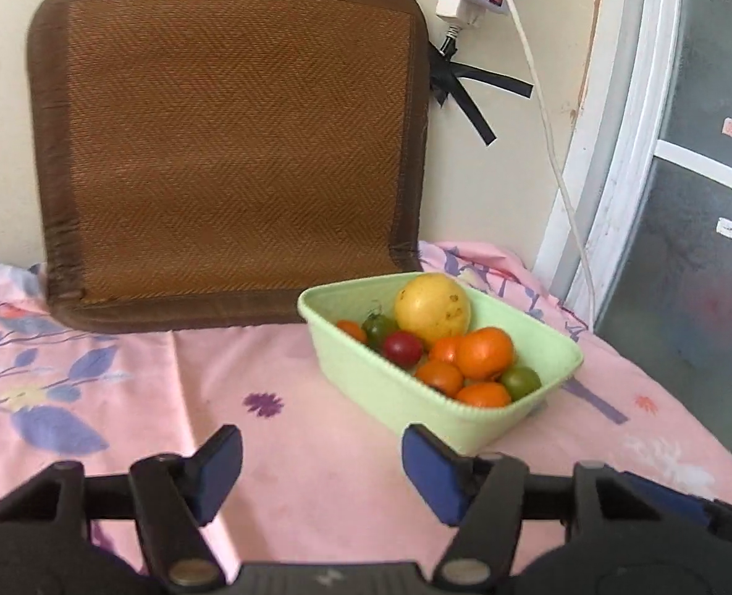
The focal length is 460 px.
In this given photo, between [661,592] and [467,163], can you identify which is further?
[467,163]

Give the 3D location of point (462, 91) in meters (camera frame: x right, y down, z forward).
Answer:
(0.116, -0.240, 0.492)

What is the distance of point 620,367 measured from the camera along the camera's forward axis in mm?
435

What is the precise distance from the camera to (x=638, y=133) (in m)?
0.51

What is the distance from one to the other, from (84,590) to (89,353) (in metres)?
0.30

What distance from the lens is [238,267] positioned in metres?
0.44

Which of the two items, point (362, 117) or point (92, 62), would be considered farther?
point (362, 117)

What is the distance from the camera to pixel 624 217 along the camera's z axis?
0.54 m

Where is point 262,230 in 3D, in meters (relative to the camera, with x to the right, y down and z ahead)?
(-0.102, -0.067, 0.448)

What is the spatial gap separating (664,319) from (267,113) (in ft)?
1.74

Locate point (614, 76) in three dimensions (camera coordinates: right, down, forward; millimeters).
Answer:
(355, -314, 527)

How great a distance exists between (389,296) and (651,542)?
34.4 centimetres

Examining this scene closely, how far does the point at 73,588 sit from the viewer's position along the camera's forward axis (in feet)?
0.14

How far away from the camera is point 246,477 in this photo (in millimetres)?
225

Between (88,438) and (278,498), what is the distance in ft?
0.38

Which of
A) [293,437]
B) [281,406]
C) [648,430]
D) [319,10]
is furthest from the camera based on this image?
[319,10]

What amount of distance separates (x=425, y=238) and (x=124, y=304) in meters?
0.36

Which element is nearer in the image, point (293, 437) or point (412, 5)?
point (293, 437)

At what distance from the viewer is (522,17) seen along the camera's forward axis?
18.98 inches

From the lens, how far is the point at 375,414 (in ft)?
0.96

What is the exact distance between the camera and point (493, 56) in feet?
1.62

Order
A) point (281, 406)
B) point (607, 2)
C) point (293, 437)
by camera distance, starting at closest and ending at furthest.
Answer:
point (293, 437)
point (281, 406)
point (607, 2)

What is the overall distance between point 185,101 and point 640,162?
541 mm
